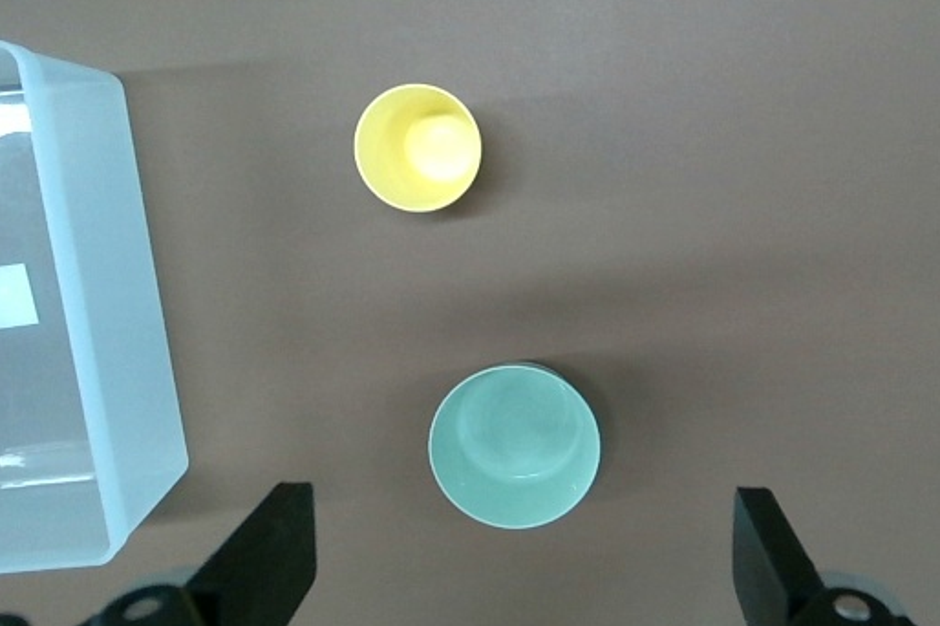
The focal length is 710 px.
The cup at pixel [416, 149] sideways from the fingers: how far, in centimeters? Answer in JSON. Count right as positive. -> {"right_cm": -10.2}
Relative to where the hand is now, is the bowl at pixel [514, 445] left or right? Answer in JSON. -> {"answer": "left"}
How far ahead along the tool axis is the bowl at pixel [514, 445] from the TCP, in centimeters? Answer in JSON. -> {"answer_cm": 36.8}
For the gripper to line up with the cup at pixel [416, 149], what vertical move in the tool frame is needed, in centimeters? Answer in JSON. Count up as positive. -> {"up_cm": 8.9}
